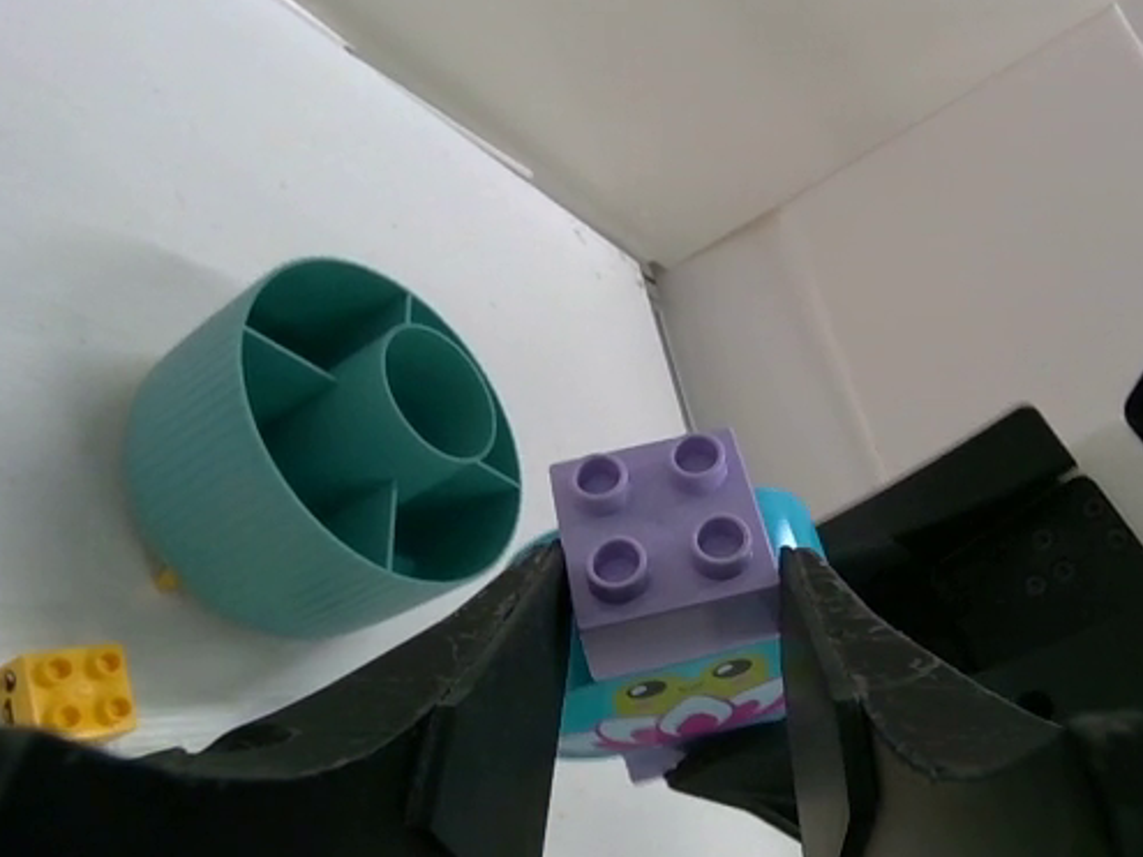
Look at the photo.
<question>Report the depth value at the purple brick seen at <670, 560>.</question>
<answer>I'd say 13.8 centimetres.</answer>
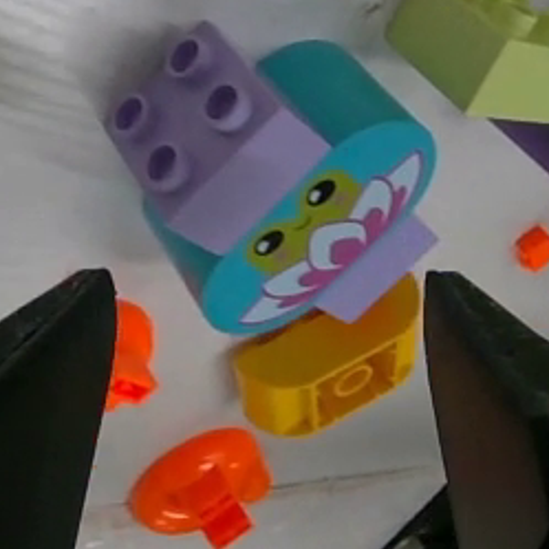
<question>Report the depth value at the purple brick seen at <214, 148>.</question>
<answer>I'd say 16.0 centimetres.</answer>
